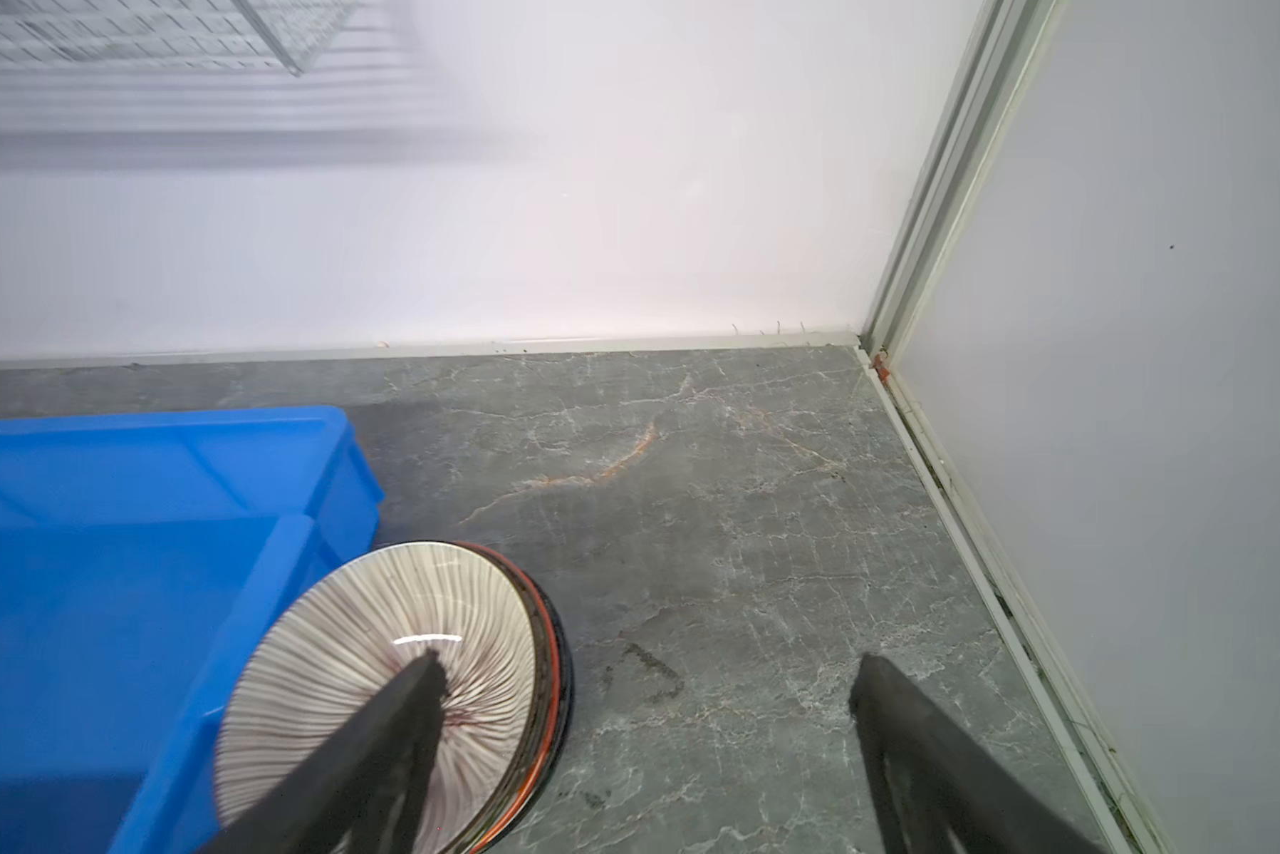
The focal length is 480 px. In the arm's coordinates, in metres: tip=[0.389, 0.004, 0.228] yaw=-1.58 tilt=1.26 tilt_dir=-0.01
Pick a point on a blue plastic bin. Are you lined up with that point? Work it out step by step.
Blue plastic bin: pixel (149, 531)
Going straight down, the gripper lands at: (649, 837)
Error right in the picture ≈ -0.362 m
Error up in the picture ≈ 0.164 m
Picture right, in the arm's axes = (cos(yaw), sin(yaw)) = (cos(-1.58), sin(-1.58)) = (-0.009, -1.000)
Picture up, in the arm's axes = (-sin(yaw), cos(yaw)) = (1.000, -0.009)
Move = error right * picture right + error up * picture up = -0.362 * (-0.009, -1.000) + 0.164 * (1.000, -0.009) = (0.167, 0.361) m
Goal = tip + move = (0.389, 0.004) + (0.167, 0.361) = (0.556, 0.365) m
Length of the move = sqrt(0.167^2 + 0.361^2) = 0.398 m
Lined up (within 0.02 m)? 0.398 >= 0.02, so no
